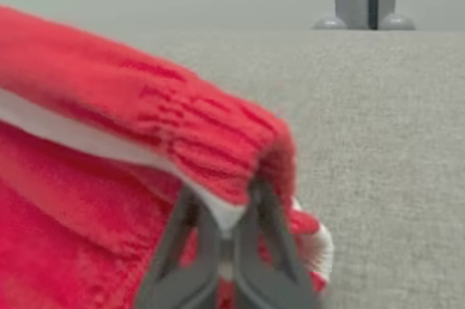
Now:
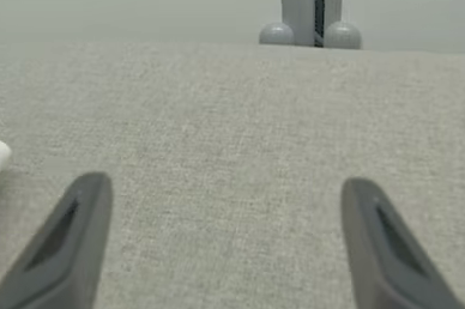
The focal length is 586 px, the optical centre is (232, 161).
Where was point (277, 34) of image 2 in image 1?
[331, 26]
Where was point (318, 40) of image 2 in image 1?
[372, 29]
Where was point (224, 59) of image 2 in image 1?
[281, 42]
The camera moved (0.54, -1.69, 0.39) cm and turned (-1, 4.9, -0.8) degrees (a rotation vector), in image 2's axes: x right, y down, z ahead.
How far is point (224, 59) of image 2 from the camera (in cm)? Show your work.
In image 1: (281, 42)
Lens distortion: small
Corrected for the turn = (281, 42) rotated by (1, -4.9, 0.8) degrees = (233, 32)
Parallax in y = 32 − 59 = -27 px
Pixels from centre = 32 − 161 = -129 px
Depth = (focal length × move down − pixels from centre × move ahead) ÷ parallax = (586 × (-1.69) − (-129) × 0.39) ÷ (-27) = (-990.34 − (-50.31)) ÷ (-27) = -940.03 ÷ (-27) = 34.8 cm
